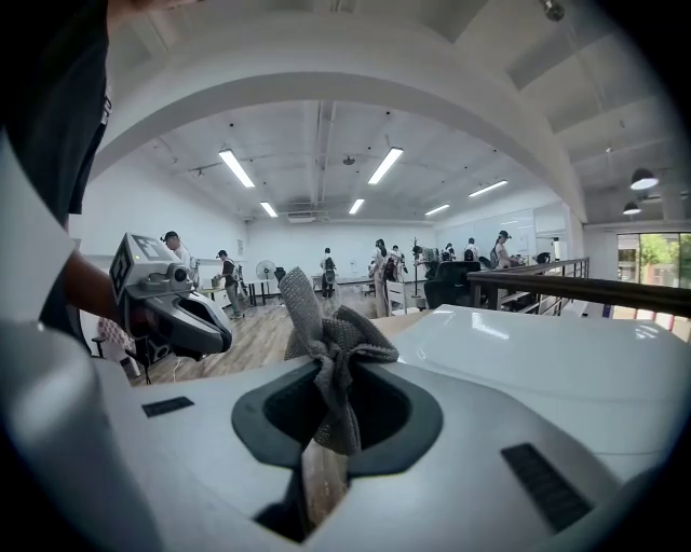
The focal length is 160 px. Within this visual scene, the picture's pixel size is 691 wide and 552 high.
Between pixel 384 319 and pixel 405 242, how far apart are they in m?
5.79

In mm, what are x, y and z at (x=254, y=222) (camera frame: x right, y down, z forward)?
(-3461, -1998, 5586)

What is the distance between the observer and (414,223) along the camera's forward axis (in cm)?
603.6

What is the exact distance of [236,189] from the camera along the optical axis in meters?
3.62

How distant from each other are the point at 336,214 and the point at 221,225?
3.80m

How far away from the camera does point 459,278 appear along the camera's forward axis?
100.8cm

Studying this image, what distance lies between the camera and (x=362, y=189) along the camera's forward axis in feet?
15.97

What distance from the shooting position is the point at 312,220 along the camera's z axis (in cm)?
569.6

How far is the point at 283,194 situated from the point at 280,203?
0.65 meters

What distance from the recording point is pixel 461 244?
16.453 ft

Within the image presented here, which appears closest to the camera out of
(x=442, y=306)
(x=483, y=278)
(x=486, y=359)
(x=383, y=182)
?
(x=486, y=359)

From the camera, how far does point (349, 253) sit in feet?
19.31

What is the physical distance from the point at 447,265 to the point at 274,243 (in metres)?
5.82

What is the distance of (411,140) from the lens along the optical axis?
8.927 feet

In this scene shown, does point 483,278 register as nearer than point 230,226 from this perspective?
Yes

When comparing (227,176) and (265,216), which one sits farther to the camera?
(265,216)

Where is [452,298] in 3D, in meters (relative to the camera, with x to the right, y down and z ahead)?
(0.777, 0.167, 1.054)
